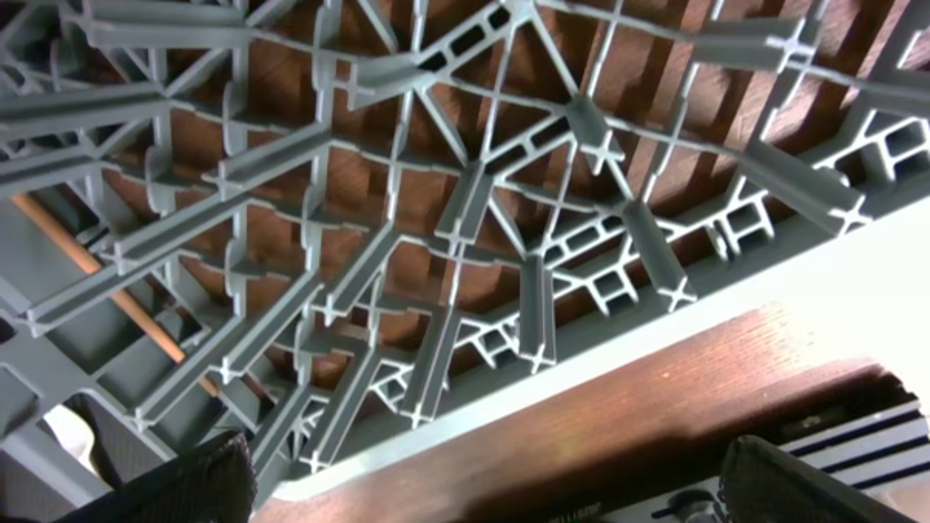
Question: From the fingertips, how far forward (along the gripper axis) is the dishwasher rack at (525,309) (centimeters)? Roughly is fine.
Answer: Only counting the approach direction, the dishwasher rack at (525,309) is forward of the fingertip plane by 11 centimeters.

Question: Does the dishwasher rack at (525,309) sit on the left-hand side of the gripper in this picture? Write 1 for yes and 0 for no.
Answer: 0

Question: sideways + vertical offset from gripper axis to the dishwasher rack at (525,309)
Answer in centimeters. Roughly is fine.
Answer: Aligning the claw with the dishwasher rack at (525,309) in the gripper frame takes 1 centimeter to the right and 3 centimeters down.

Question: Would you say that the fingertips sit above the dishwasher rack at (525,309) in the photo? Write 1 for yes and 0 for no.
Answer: 0.

